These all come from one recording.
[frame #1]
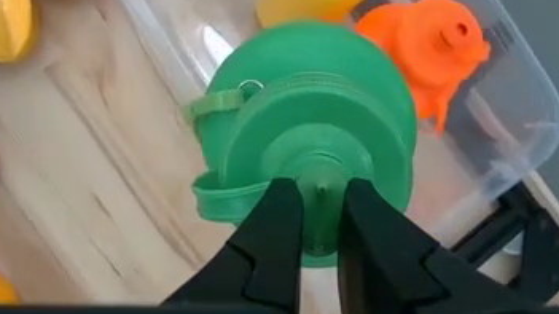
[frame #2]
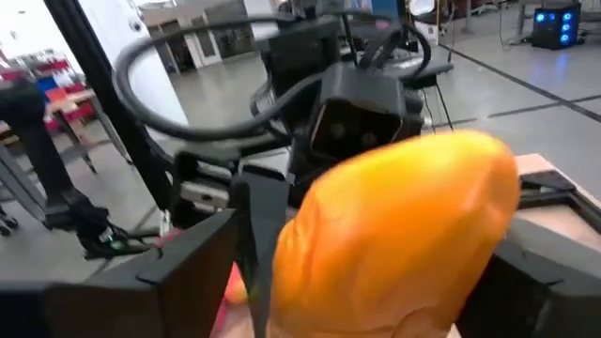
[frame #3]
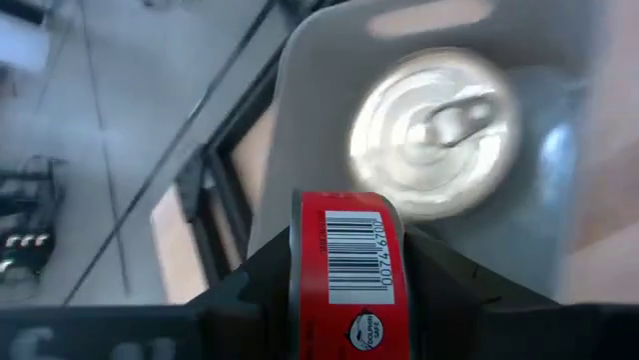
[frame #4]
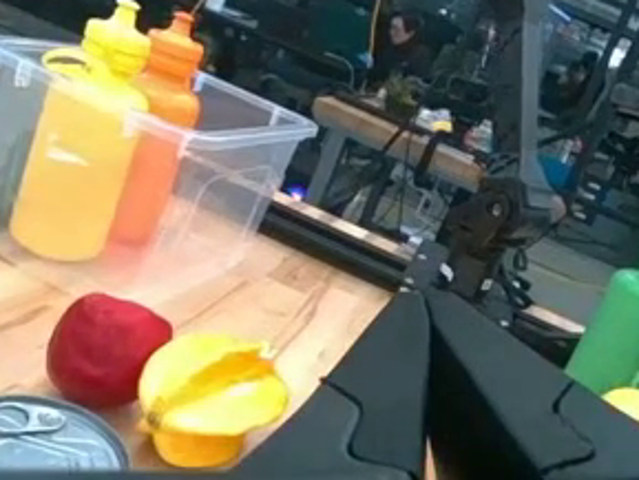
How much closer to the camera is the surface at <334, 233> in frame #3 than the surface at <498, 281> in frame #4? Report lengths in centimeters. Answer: 69.8cm
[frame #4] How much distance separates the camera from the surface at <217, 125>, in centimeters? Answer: 69.1cm
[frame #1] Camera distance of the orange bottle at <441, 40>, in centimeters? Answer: 26.7cm
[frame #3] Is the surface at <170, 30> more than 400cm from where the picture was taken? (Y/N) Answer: N
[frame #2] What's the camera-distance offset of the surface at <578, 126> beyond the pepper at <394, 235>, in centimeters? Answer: 230.2cm
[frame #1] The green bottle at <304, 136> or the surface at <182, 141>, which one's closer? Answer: the green bottle at <304, 136>
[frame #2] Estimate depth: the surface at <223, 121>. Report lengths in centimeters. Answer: 397.7cm
